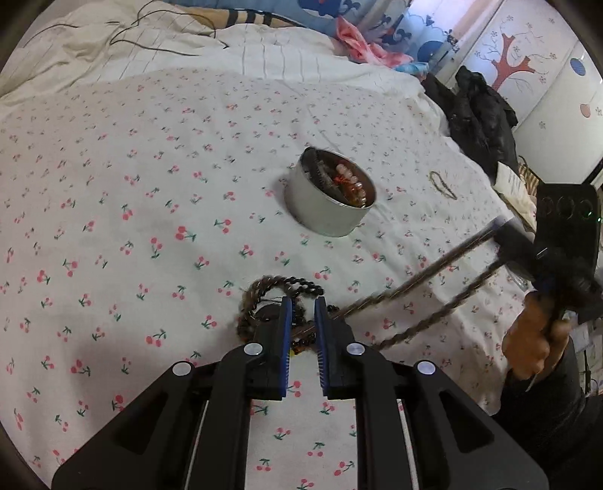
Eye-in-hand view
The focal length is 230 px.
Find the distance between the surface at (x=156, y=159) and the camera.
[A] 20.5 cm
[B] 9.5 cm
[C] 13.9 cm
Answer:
A
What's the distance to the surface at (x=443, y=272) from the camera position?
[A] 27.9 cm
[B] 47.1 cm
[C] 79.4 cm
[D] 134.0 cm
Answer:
A
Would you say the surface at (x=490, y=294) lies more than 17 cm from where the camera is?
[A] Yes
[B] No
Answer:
A
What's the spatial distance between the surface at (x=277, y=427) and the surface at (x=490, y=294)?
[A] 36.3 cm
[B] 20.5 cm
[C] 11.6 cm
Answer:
A
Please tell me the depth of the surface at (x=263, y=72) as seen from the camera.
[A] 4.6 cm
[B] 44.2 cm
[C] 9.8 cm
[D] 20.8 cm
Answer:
B
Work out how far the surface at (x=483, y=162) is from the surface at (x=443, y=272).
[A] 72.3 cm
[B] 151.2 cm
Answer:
A
